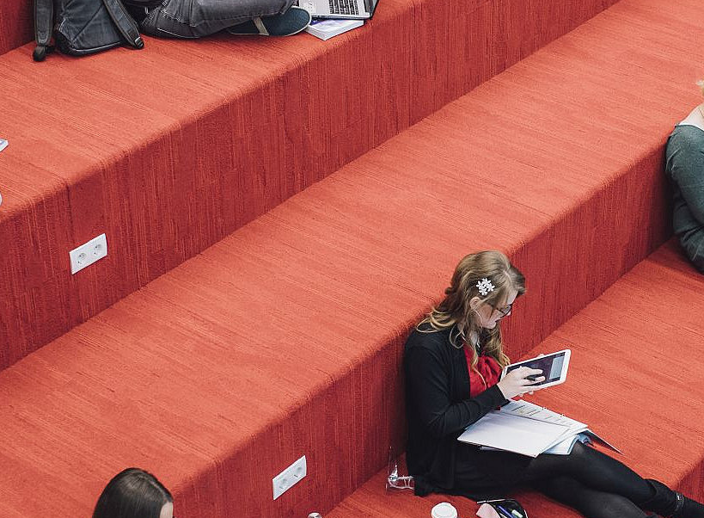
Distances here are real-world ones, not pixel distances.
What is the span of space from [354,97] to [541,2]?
44.1 inches

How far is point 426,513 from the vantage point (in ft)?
14.6

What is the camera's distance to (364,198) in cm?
513

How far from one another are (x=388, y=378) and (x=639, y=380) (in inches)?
37.4

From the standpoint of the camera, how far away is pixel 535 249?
16.1 feet

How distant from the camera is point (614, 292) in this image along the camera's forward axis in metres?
5.38

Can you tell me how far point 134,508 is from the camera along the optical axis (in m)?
3.49

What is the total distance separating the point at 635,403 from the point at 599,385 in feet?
0.46

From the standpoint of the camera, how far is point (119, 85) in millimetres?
4863

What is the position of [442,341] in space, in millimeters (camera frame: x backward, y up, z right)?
(-4328, -235, 258)

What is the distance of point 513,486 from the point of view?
4395 millimetres

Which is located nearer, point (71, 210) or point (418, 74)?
point (71, 210)

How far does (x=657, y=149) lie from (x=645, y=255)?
44 centimetres

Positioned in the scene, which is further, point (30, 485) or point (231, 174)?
point (231, 174)

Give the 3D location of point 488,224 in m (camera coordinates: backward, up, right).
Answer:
(-4.92, 0.11, 0.44)

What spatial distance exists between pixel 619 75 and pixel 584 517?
81.9 inches

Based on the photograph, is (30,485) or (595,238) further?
(595,238)

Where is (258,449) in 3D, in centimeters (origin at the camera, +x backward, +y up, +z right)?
(-410, -51, -25)

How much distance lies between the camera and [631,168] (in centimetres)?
525

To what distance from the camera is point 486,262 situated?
4212 mm

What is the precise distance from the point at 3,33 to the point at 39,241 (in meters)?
1.01
